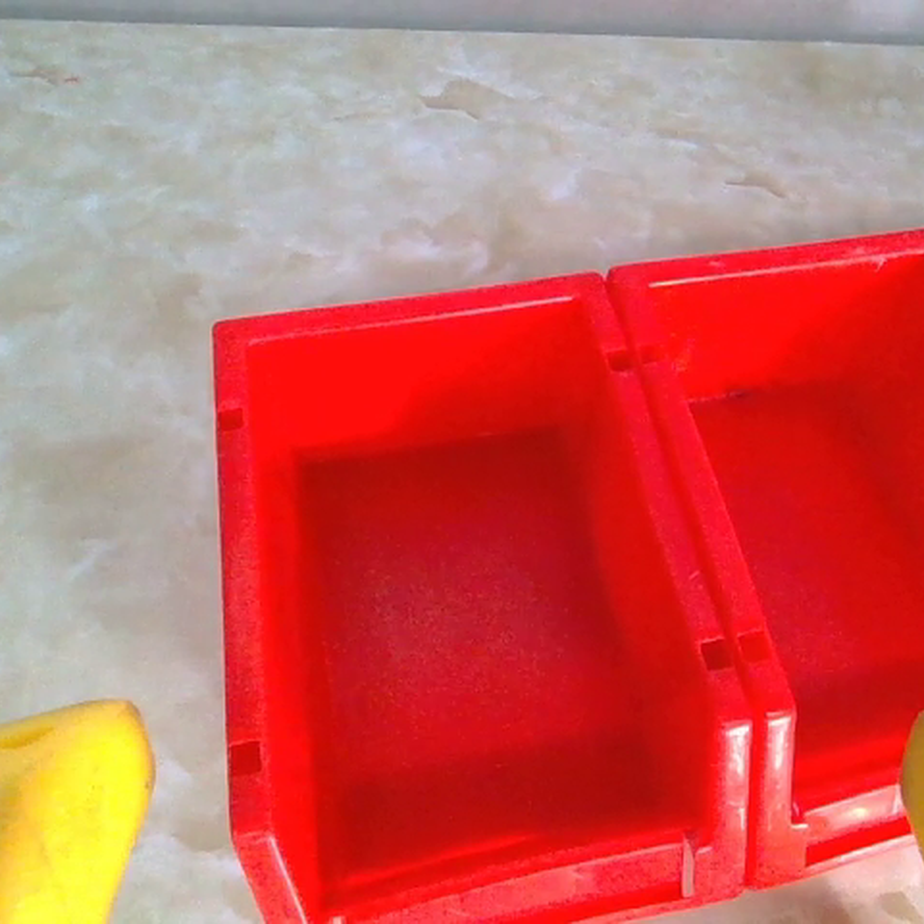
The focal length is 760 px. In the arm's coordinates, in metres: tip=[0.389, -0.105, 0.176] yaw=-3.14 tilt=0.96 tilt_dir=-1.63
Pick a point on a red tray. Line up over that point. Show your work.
Red tray: at (613, 568)
Going straight down, the gripper lands at: (480, 829)
Error right in the image ≈ 0.041 m
Error up in the image ≈ 0.078 m
Image right, in the arm's axes = (cos(yaw), sin(yaw)) = (cos(-3.14), sin(-3.14)) = (-1.000, -0.002)
Image up, in the arm's axes = (-sin(yaw), cos(yaw)) = (0.002, -1.000)
Move = error right × image right + error up × image up = 0.041 × (-1.000, -0.002) + 0.078 × (0.002, -1.000) = (-0.041, -0.078) m
New position = tip + move = (0.389, -0.105) + (-0.041, -0.078) = (0.348, -0.183) m
Distance to move = √((-0.041)² + (-0.078)²) = 0.088 m
Lined up before moving (within 0.02 m)? 0.088 ≥ 0.02, so no
